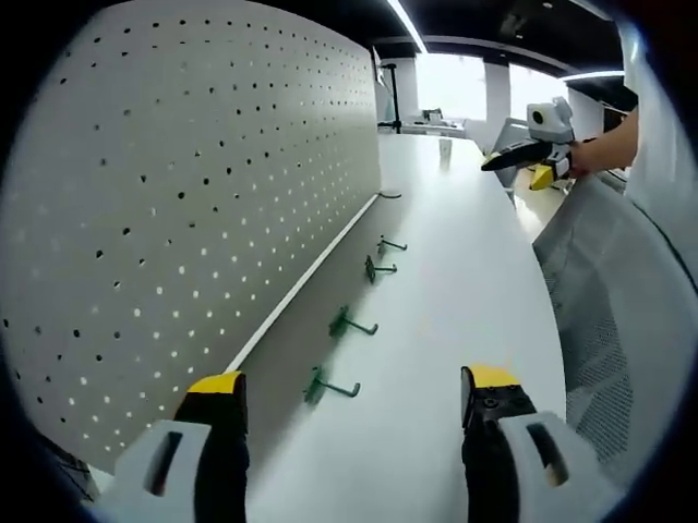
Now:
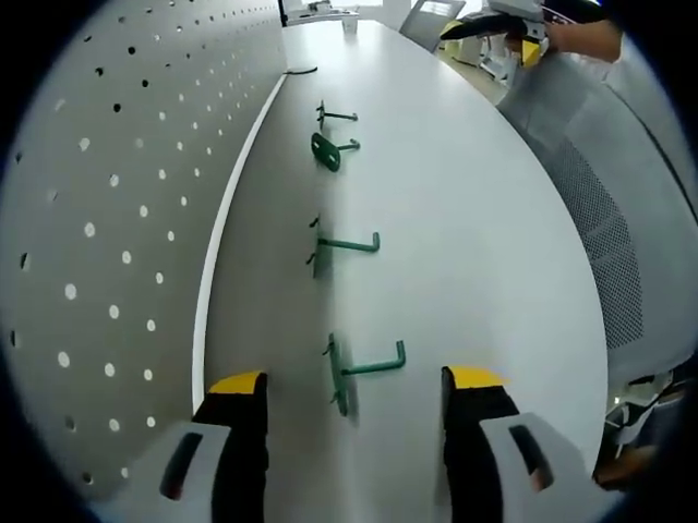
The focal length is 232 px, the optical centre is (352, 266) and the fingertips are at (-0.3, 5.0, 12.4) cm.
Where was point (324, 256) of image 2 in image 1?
[341, 329]
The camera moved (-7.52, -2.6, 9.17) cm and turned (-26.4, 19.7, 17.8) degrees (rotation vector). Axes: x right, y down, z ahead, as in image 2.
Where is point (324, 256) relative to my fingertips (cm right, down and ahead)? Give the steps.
Match in image 1: (341, 329)
Lens distortion: small
With the camera's turn undone = (341, 329) rotated by (26.4, -19.7, -17.8) degrees = (262, 235)
Shift in x = 262 - 324 = -62 px
Pixels from centre = 262 - 352 = -90 px
Depth = (focal length × move right - pixels from centre × move ahead) / shift = (232 × (-7.52) - (-90) × 9.17) / (-62) = (-1744.64 - (-825.3)) / (-62) = -919.34 / (-62) = 14.8 cm
Right of the camera = (x - centre x) × depth / focal length = (324 - 352) × 14.8 / 232 = -1.8 cm
Down from the camera = (y - centre y) × depth / focal length = (256 - 266) × 14.8 / 232 = -0.6 cm
From the fingertips = (right, down, depth) - fingertips = (-1.8, -0.6, 14.8) - (-0.3, 5.0, 12.4) = (-1.5, -5.6, 2.4) cm
Would closing now pinch that exact spot? no
